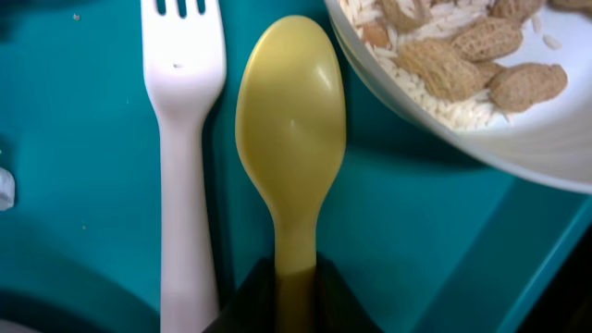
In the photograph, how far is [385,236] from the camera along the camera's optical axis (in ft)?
0.329

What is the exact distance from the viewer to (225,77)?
93 mm

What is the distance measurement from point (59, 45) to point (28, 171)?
0.139 feet

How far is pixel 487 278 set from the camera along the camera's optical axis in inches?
3.71

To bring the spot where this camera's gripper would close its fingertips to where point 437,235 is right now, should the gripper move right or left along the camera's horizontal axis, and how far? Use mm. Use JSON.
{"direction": "right", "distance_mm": 49}

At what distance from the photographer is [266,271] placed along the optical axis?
82 mm

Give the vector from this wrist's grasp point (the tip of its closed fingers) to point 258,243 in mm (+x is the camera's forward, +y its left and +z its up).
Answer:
(5, 11, 9)

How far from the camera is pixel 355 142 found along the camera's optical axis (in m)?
0.098

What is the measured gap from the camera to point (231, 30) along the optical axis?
96 millimetres

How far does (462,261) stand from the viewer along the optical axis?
100 mm

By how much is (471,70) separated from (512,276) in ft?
0.206

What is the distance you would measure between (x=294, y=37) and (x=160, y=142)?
2.03 inches

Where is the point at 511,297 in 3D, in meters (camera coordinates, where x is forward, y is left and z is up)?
(0.088, -0.065, -0.039)

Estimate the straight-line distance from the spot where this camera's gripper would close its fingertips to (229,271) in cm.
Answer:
2.2

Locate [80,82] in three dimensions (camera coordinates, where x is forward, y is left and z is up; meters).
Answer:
(0.096, 0.069, 0.027)

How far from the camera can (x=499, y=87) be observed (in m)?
0.086

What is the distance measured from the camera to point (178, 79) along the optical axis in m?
0.089

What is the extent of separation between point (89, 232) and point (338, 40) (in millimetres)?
103

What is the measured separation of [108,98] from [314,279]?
3.41 inches

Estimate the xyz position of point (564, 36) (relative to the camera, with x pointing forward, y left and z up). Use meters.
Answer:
(0.091, -0.083, 0.039)

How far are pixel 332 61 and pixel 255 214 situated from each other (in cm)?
5.4
